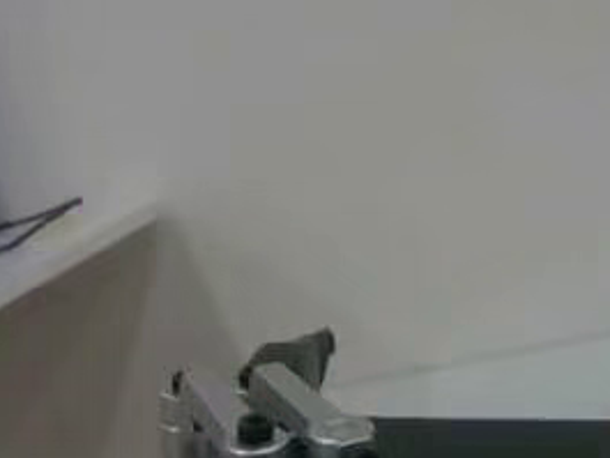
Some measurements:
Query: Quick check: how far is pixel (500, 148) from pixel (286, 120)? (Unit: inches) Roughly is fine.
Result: 7 in or so.
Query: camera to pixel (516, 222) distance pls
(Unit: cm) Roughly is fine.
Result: Its depth is about 63 cm.
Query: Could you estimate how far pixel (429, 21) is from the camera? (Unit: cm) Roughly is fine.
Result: Its depth is about 61 cm.
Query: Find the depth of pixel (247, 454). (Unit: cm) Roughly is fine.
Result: The depth is 15 cm.
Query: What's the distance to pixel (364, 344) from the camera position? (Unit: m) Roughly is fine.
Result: 0.70 m, roughly.
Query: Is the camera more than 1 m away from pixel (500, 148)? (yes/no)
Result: no
